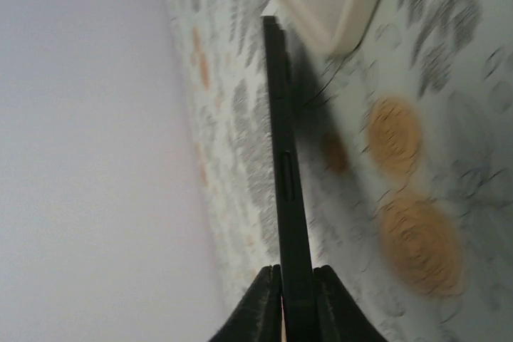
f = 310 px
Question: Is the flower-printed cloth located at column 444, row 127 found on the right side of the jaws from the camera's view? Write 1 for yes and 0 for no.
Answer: 1

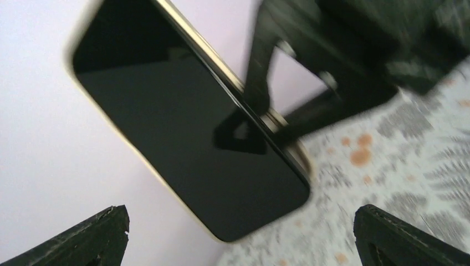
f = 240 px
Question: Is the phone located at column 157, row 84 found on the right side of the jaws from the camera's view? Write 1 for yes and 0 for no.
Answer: 0

